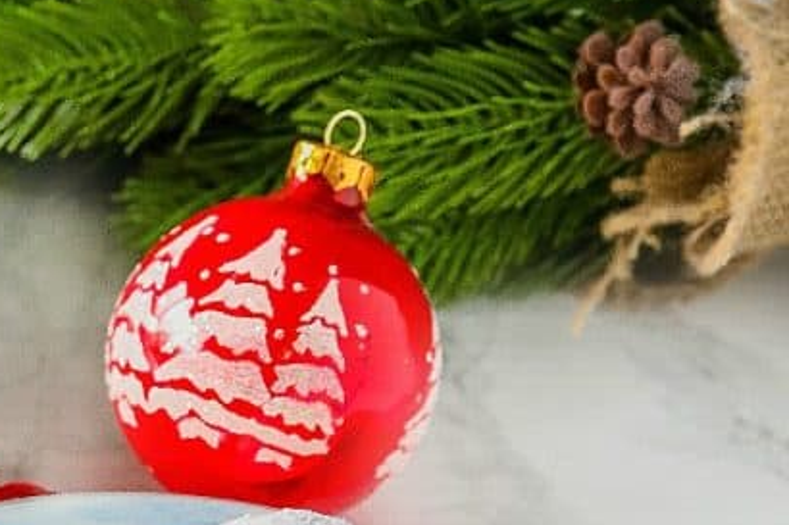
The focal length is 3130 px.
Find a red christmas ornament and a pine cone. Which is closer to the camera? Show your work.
Red christmas ornament: pixel (276, 345), depth ≈ 61.6 cm
Pine cone: pixel (636, 87), depth ≈ 69.5 cm
Comparison: 61.6 < 69.5
Answer: red christmas ornament
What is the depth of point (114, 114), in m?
0.718
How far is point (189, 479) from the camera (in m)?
0.639
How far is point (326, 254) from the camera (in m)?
0.621
